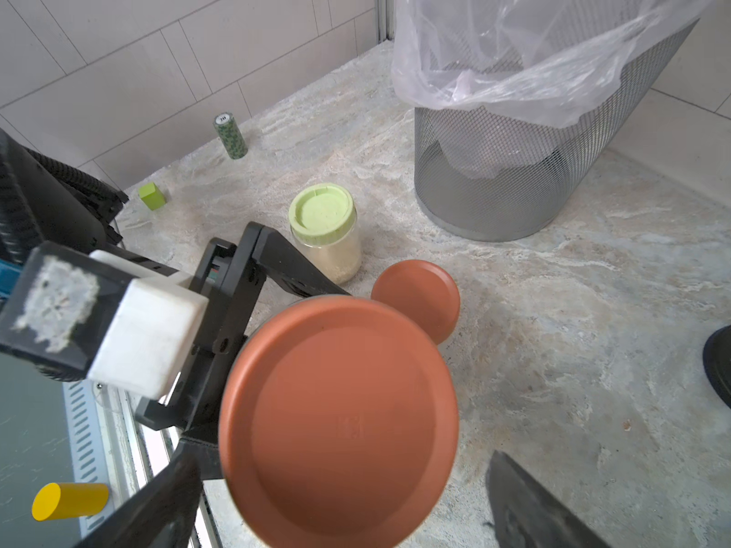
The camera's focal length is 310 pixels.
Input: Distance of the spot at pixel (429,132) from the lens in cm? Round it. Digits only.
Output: 38
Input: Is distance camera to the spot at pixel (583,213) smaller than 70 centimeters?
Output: yes
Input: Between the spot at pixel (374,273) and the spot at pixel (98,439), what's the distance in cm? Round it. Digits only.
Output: 41
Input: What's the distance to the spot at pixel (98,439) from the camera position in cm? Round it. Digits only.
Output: 34
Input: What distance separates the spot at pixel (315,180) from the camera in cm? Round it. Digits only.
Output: 56
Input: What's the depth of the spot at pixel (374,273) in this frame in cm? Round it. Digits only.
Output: 45
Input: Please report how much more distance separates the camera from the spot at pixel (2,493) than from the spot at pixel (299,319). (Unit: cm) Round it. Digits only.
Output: 22
